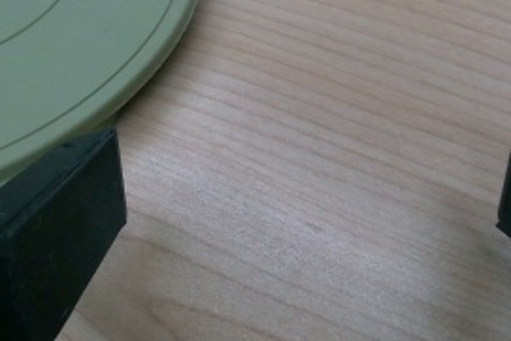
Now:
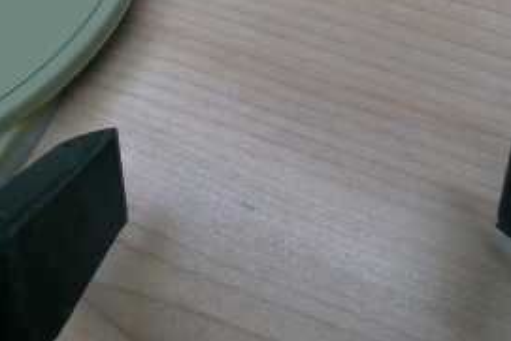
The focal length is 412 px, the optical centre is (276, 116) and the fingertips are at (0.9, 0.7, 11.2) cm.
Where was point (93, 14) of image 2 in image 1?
[158, 27]
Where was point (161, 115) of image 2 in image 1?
[221, 130]
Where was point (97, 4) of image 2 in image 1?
[162, 18]
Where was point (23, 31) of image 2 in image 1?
[89, 42]
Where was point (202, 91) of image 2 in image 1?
[263, 107]
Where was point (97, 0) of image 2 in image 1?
[162, 14]
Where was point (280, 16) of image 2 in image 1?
[337, 33]
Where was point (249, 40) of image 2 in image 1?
[308, 56]
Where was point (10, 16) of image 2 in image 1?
[74, 27]
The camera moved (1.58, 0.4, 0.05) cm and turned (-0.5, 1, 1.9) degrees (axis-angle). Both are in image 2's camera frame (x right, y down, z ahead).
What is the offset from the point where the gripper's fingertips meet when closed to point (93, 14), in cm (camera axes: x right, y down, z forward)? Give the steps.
In image 1: (158, 27)
Lens distortion: small
Without the rotation = (158, 27) rotated by (0.5, -1, -1.9) degrees = (147, 27)
Shift in x = 147 - 93 = 54 px
Pixels from centre = 147 - 276 = -129 px
Depth = (focal length * move right - pixels from centre * move ahead) / shift = (412 * 1.58 - (-129) * 0.05) / 54 = (650.96 - (-6.45)) / 54 = 657.41 / 54 = 12.2 cm
Right of the camera = (x - centre x) * depth / focal length = (93 - 276) * 12.2 / 412 = -5.4 cm
Down from the camera = (y - centre y) * depth / focal length = (14 - 116) * 12.2 / 412 = -3.0 cm
From the fingertips = (right, down, depth) - fingertips = (-5.4, -3.0, 12.2) - (0.9, 0.7, 11.2) = (-6.3, -3.7, 1.0) cm
Between the fingers? no
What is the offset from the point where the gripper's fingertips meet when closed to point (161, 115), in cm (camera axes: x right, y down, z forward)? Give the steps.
In image 1: (221, 130)
Lens distortion: small
Without the rotation = (221, 130) rotated by (0.5, -1, -1.9) degrees = (214, 128)
Shift in x = 214 - 161 = 53 px
Pixels from centre = 214 - 276 = -62 px
Depth = (focal length * move right - pixels from centre * move ahead) / shift = (412 * 1.58 - (-62) * 0.05) / 53 = (650.96 - (-3.1)) / 53 = 654.06 / 53 = 12.3 cm
Right of the camera = (x - centre x) * depth / focal length = (161 - 276) * 12.3 / 412 = -3.4 cm
Down from the camera = (y - centre y) * depth / focal length = (115 - 116) * 12.3 / 412 = 0.0 cm
From the fingertips = (right, down, depth) - fingertips = (-3.4, 0.0, 12.3) - (0.9, 0.7, 11.2) = (-4.3, -0.7, 1.1) cm
Between the fingers? maybe
